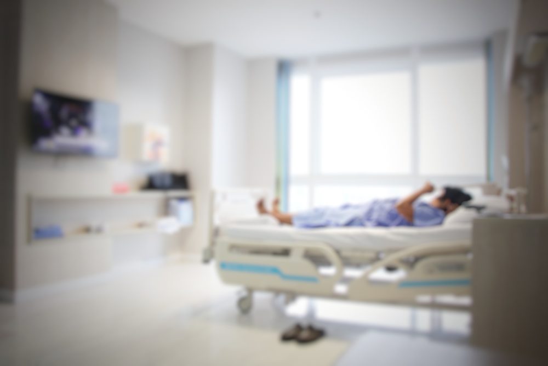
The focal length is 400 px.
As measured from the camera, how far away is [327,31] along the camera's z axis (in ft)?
14.9

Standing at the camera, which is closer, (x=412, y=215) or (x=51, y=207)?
(x=412, y=215)

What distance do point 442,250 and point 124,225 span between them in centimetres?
315

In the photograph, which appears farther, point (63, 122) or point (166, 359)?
point (63, 122)

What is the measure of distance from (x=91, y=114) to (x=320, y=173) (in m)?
2.93

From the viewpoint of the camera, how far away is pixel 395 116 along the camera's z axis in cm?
509

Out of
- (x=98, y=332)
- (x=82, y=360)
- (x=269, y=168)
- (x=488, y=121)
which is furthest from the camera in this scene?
(x=269, y=168)

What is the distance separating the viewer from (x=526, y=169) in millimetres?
3475

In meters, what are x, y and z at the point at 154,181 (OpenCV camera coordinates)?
(-1.32, -0.02, 4.46)

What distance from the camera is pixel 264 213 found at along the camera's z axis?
3213 mm

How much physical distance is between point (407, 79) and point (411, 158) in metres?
1.01

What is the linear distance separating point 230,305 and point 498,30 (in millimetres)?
4105

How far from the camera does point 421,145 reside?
4.96m

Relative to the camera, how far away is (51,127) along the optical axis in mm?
3301

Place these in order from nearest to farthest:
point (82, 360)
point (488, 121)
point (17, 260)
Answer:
point (82, 360), point (17, 260), point (488, 121)

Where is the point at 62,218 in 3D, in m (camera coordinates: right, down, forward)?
(-1.91, 0.32, 3.63)

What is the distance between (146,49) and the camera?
4.63m

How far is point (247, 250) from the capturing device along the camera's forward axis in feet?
9.35

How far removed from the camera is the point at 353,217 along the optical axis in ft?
9.11

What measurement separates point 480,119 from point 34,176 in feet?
15.3

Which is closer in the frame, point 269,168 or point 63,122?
point 63,122

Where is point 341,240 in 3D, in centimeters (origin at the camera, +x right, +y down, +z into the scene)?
(42, 36, 250)

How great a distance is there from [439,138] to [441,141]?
0.16ft
